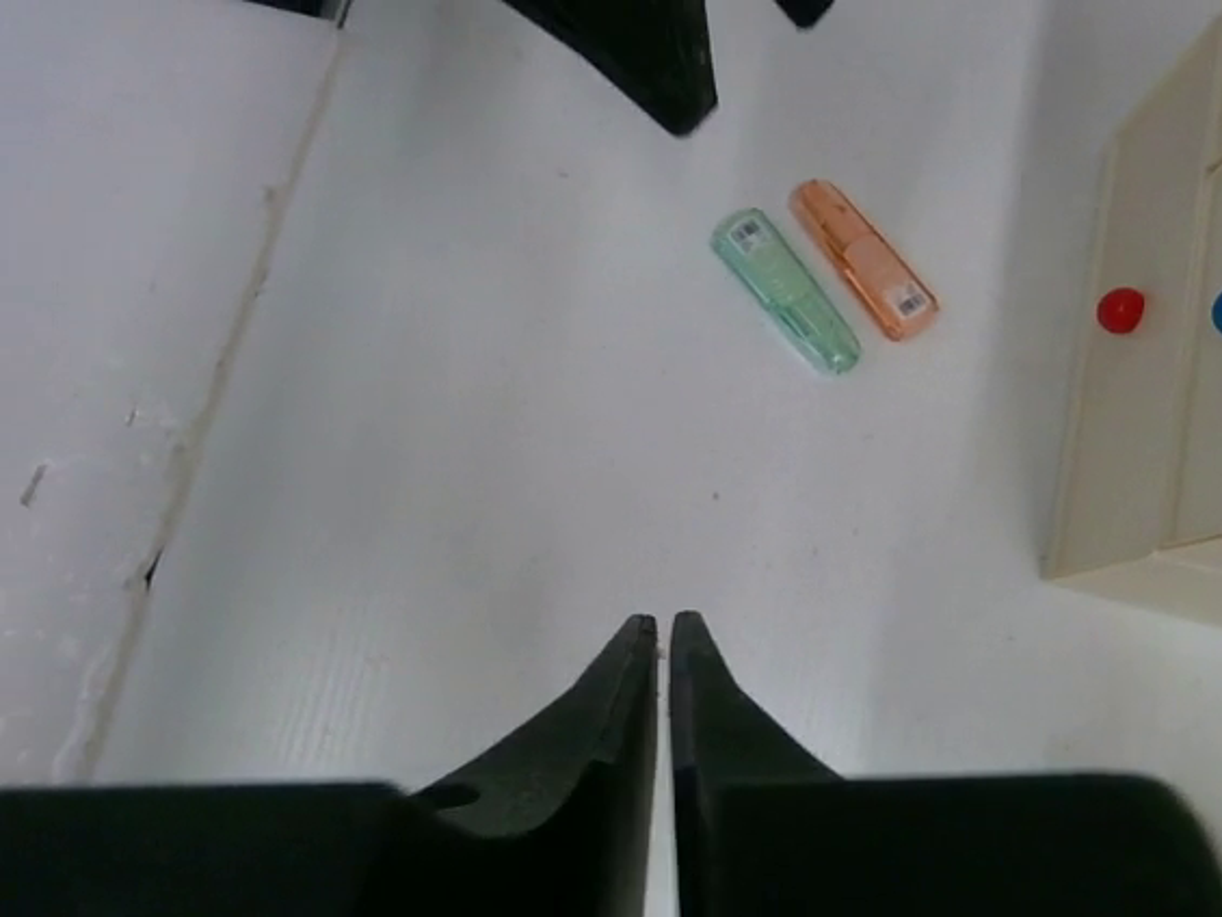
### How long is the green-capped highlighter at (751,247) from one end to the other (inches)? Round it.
about 3 inches

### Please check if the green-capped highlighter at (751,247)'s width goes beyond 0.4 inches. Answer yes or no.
yes

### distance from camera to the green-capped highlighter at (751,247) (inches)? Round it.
about 15 inches

